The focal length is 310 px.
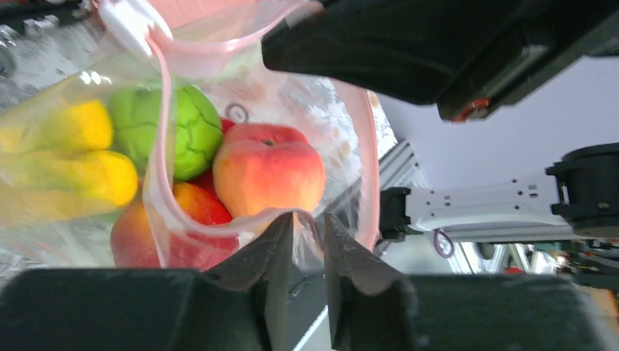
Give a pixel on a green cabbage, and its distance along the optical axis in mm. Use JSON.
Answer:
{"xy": [182, 131], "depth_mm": 190}

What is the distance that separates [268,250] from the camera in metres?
0.099

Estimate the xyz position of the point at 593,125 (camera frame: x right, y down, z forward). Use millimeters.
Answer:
(530, -100, 583)

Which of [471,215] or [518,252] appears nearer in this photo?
[471,215]

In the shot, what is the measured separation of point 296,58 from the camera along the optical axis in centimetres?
13.0

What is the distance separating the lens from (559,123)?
2.015ft

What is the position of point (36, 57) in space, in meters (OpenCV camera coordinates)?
(-0.301, -0.133, 0.341)

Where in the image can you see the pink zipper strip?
[162,139]

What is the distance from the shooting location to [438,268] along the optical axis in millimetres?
815

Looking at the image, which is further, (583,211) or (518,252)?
(518,252)

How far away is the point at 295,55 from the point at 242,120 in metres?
0.391

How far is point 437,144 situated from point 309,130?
1.232ft

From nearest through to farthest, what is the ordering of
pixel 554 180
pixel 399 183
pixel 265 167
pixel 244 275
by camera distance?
pixel 244 275
pixel 265 167
pixel 554 180
pixel 399 183

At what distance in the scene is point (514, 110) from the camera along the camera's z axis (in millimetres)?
654

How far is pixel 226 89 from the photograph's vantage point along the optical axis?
49.4 cm

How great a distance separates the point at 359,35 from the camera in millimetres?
119

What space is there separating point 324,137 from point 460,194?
0.907ft

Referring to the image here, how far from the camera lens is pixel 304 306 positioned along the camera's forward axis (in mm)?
512

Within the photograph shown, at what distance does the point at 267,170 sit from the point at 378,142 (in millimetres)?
583
